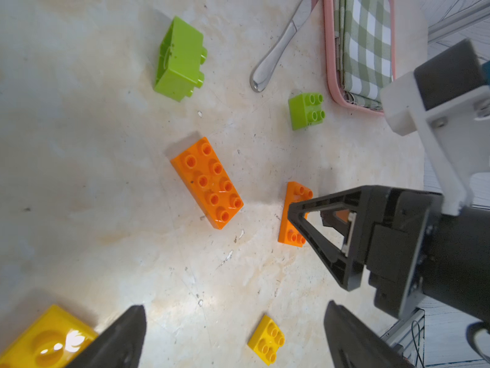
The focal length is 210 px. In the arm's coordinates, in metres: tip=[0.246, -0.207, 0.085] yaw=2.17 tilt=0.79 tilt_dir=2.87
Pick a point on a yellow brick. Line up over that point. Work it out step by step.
Yellow brick: pixel (267, 339)
Where the gripper would land: (171, 269)
Gap right in the image ≈ 0.092 m
Gap up in the image ≈ -0.080 m
Image right, in the arm's axes = (cos(yaw), sin(yaw)) = (cos(2.17), sin(2.17)) = (-0.564, 0.826)
Image up, in the arm's axes = (-sin(yaw), cos(yaw)) = (-0.826, -0.564)
Move = gap right * image right + gap up * image up = 0.092 * (-0.564, 0.826) + (-0.080) * (-0.826, -0.564) = (0.014, 0.121) m
New position = tip + move = (0.246, -0.207) + (0.014, 0.121) = (0.260, -0.086) m
Length of the move = sqrt(0.014^2 + 0.121^2) = 0.122 m
Lined up before moving (within 0.02 m)? 0.122 >= 0.02, so no
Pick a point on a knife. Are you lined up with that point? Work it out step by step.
Knife: pixel (263, 70)
Where the gripper would land: (171, 269)
Gap right in the image ≈ 0.089 m
Gap up in the image ≈ 0.164 m
Image right, in the arm's axes = (cos(yaw), sin(yaw)) = (cos(2.17), sin(2.17)) = (-0.564, 0.826)
Image up, in the arm's axes = (-sin(yaw), cos(yaw)) = (-0.826, -0.564)
Move = gap right * image right + gap up * image up = 0.089 * (-0.564, 0.826) + 0.164 * (-0.826, -0.564) = (-0.186, -0.019) m
New position = tip + move = (0.246, -0.207) + (-0.186, -0.019) = (0.060, -0.226) m
Length of the move = sqrt((-0.186)^2 + (-0.019)^2) = 0.187 m
Lined up (within 0.02 m)? 0.187 >= 0.02, so no
